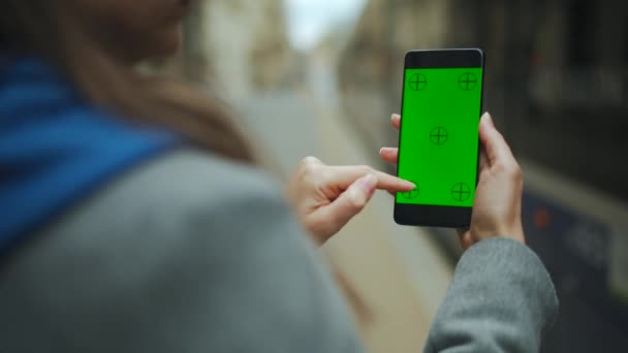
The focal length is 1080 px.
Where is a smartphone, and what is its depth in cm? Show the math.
Position in the image: (440, 137)
Opposite edges: (432, 226), (446, 51)
Apparent span = sqrt((446 - 432)**2 + (226 - 51)**2) = 176 px
Physical span ~ 14.8 cm
Distance from the camera = focal length * physical span / apparent span = 1080 * 14.8 / 176 = 90.8 cm
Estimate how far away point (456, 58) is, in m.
0.904
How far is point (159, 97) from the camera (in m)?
0.727
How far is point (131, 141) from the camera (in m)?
0.676
